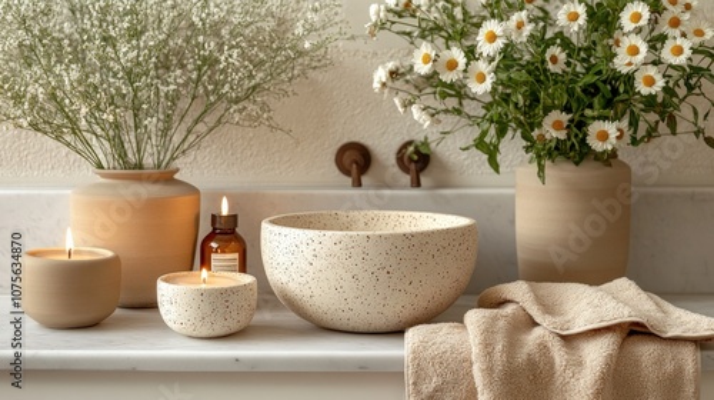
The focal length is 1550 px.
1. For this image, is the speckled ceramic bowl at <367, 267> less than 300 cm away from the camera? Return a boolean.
True
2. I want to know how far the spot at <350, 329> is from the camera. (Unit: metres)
1.632 m
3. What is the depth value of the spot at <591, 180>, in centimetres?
173.6 cm
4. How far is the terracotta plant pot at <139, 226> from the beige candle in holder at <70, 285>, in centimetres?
14.0 cm
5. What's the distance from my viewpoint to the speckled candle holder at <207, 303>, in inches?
63.1 in
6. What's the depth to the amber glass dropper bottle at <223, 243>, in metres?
1.797 m
